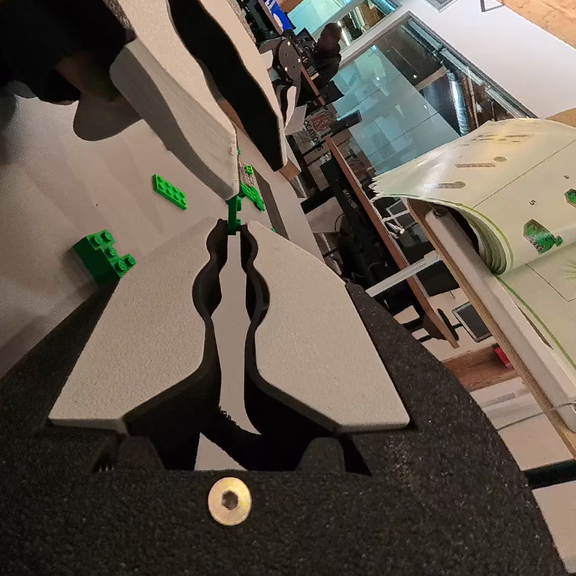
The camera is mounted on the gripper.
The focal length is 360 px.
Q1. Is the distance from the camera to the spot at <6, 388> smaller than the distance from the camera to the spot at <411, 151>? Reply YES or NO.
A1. YES

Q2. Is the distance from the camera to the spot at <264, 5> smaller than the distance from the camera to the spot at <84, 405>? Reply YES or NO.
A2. NO

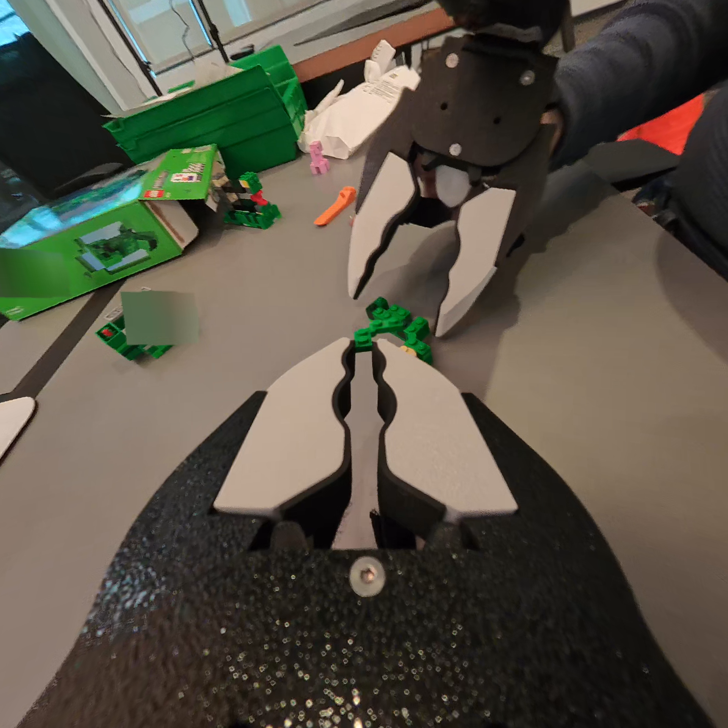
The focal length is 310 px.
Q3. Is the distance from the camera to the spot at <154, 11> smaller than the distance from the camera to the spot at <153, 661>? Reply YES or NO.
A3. NO

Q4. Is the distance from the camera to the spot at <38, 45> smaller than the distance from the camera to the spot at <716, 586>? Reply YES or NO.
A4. NO

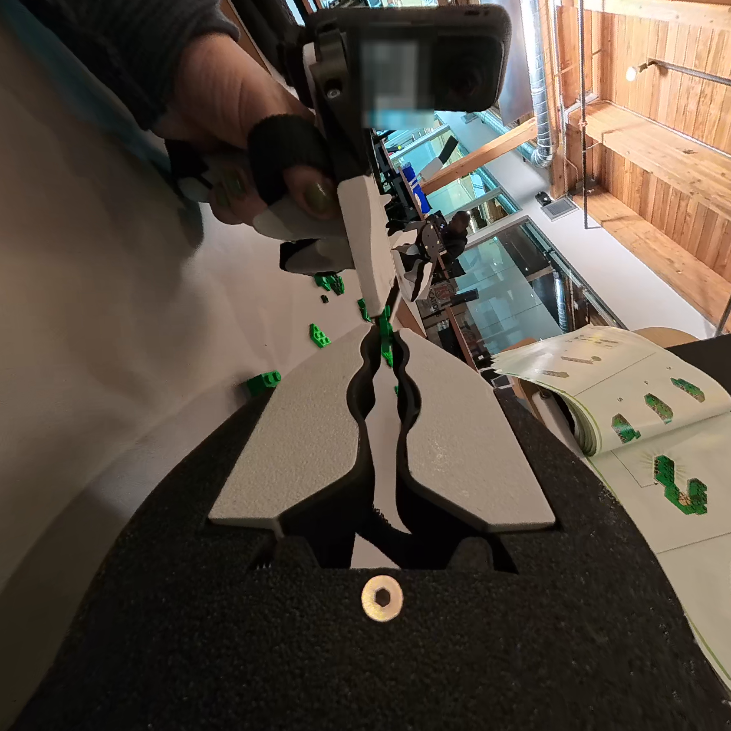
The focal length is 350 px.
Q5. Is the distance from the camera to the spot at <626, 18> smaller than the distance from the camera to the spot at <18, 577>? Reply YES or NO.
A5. NO

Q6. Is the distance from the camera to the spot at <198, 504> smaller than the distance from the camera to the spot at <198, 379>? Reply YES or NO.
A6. YES

